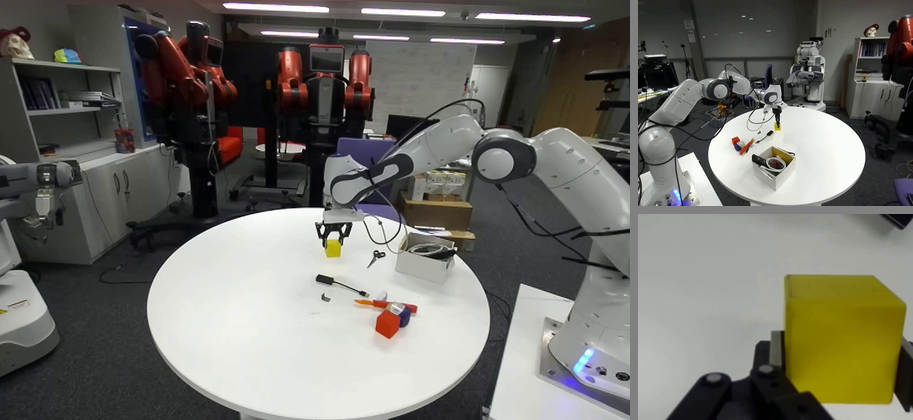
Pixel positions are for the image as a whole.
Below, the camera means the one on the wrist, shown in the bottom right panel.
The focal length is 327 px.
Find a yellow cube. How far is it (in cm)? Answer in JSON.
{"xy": [844, 350], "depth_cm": 14.3}
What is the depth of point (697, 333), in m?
0.273
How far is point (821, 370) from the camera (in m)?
0.147
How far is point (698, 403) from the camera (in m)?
0.105
